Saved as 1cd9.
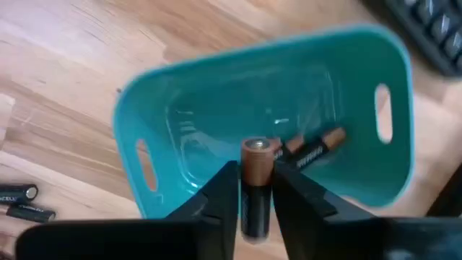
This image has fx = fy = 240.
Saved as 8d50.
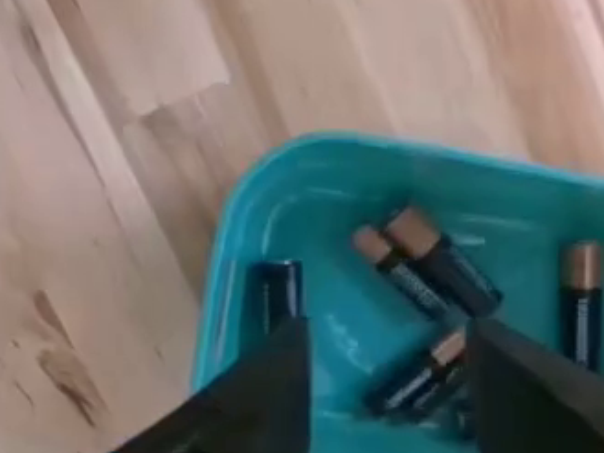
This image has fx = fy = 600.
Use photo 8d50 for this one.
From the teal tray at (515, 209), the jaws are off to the left as seen in the photo.
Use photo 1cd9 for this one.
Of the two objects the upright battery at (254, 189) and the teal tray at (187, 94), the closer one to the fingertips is the upright battery.
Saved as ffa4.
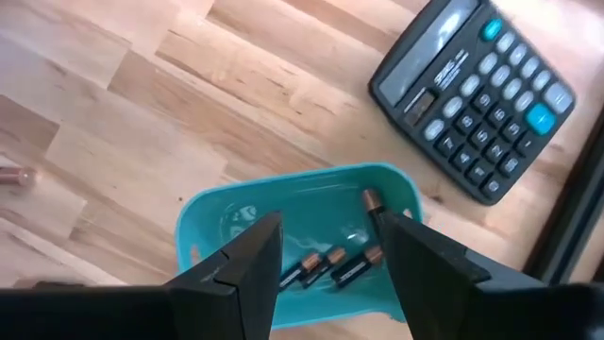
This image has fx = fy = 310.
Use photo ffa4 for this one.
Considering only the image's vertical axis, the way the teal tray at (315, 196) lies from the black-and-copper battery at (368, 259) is up.
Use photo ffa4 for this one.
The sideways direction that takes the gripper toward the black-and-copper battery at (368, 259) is right.
